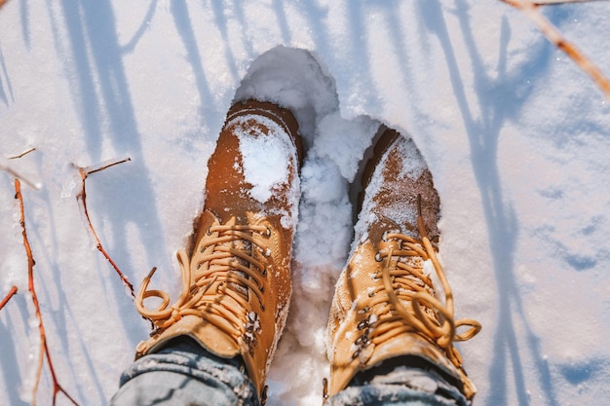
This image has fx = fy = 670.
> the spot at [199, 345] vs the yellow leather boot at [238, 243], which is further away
The yellow leather boot at [238, 243].
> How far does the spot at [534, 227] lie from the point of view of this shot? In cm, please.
63.4cm.
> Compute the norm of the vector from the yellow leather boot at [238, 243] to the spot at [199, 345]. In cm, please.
13.6cm.
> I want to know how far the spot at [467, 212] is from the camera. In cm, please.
64.5cm.
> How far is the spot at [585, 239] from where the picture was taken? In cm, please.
62.8cm.
